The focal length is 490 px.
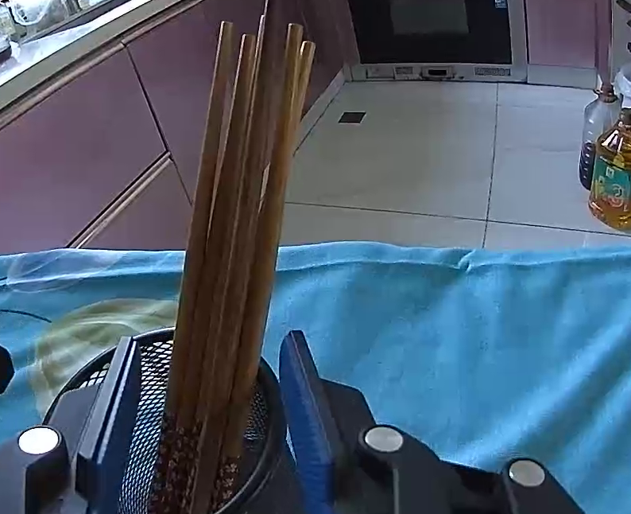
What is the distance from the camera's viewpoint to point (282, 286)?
12.42 inches

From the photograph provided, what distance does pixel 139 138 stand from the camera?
42.36 inches

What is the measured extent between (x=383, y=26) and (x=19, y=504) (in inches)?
92.68

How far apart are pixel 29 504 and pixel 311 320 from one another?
0.780ft

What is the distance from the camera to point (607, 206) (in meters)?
1.27

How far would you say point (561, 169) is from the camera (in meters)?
1.54

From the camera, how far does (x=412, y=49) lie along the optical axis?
2137 mm

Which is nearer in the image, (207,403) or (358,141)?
(207,403)

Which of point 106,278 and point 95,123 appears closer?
point 106,278

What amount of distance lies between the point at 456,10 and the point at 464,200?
0.99m

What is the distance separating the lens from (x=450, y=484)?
73mm

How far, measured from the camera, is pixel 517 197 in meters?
1.48

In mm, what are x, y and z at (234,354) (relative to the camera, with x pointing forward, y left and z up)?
(154, 25, -31)

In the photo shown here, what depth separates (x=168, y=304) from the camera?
0.33 m

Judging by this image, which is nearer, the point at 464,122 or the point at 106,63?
the point at 106,63

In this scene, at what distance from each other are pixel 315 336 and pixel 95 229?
85.0 centimetres

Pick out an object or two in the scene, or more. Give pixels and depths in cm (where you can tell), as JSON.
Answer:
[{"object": "black mesh cup", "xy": [213, 500]}, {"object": "blue flowered cloth", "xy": [562, 395], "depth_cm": 22.5}]

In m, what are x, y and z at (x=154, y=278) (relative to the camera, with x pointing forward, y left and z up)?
(0.337, 0.115, -0.016)
